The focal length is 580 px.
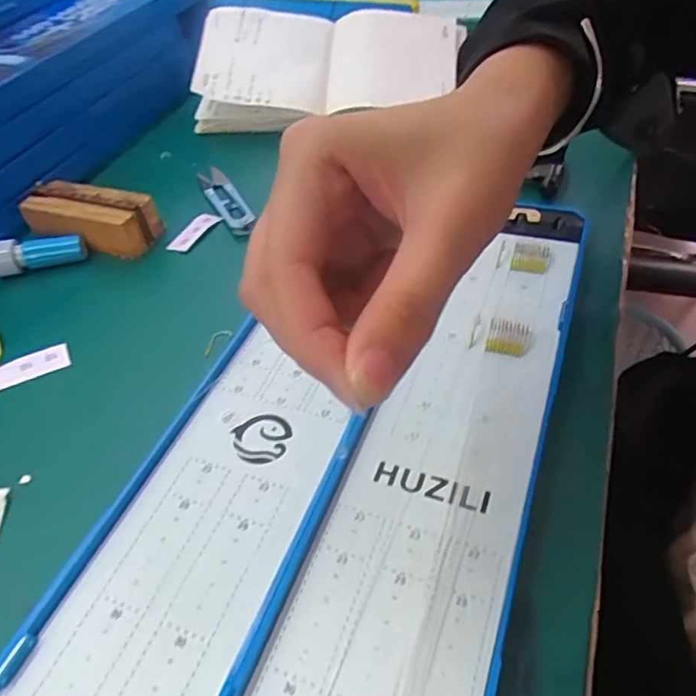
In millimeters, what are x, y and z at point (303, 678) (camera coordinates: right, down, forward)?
(-16, 122, 214)

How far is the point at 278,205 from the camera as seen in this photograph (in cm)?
16.1

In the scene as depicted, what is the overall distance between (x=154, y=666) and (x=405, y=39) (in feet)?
1.746

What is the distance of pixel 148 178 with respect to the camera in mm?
521

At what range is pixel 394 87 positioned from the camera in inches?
20.24

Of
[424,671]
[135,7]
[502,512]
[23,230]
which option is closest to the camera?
[424,671]

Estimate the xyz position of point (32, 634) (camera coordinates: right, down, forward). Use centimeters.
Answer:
(-12.4, 11.2, 23.0)

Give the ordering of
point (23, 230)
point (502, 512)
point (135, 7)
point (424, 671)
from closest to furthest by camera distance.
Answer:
point (424, 671) < point (502, 512) < point (23, 230) < point (135, 7)

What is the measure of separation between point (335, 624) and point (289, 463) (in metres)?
0.079

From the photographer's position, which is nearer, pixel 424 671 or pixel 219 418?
pixel 424 671

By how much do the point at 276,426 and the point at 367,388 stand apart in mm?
158

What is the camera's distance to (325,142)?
16.4 centimetres

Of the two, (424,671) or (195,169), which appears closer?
(424,671)

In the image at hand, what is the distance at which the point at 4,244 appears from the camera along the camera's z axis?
1.334 ft

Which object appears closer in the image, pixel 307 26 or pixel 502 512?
pixel 502 512

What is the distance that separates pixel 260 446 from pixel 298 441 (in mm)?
19

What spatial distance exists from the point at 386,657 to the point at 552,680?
0.061 meters

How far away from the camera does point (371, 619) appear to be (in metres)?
0.226

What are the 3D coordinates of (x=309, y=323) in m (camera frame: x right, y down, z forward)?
(-0.010, -0.006, 0.150)

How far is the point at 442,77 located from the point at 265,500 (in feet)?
1.369

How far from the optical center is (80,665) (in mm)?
224

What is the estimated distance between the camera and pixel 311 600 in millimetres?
233

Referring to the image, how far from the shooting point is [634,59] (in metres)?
0.266
